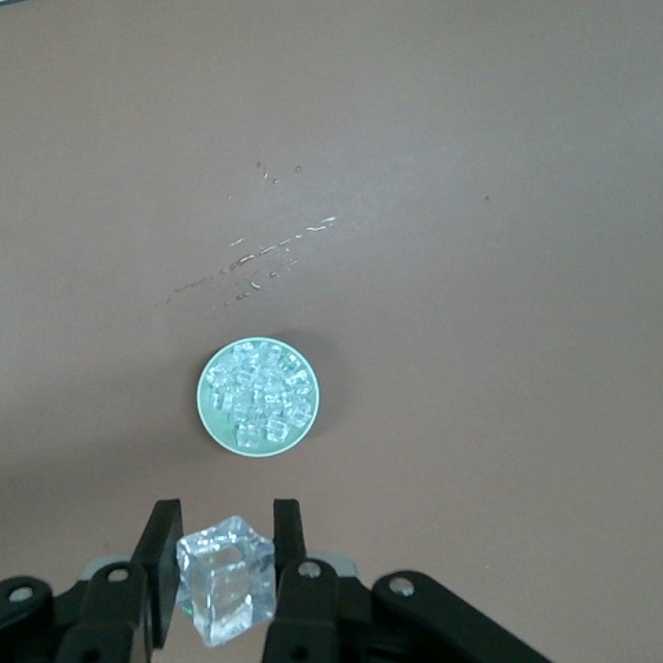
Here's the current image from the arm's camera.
* **estimated width of the green bowl (metres):** 0.138
* **the ice at (225, 560) depth (metres):** 0.149
* **depth at the green bowl (metres):** 0.607
* **line length the green bowl at (223, 431) to the ice at (225, 560) (metres):** 0.461
